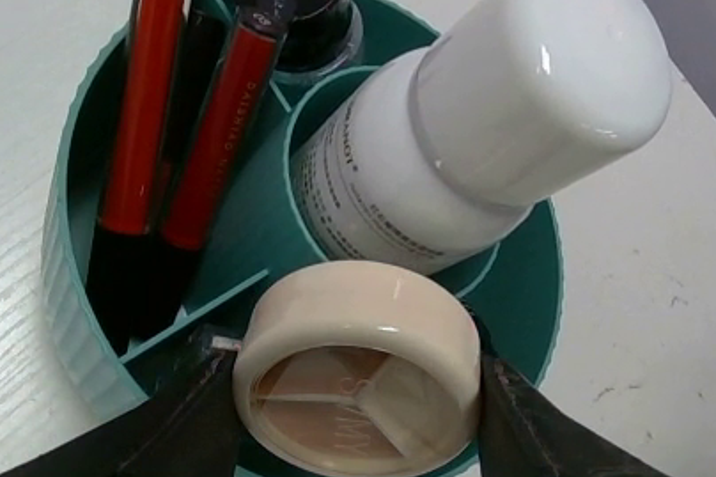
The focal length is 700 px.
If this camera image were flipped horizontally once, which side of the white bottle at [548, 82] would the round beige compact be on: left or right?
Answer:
Right
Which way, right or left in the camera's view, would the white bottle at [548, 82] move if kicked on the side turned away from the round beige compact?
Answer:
Left
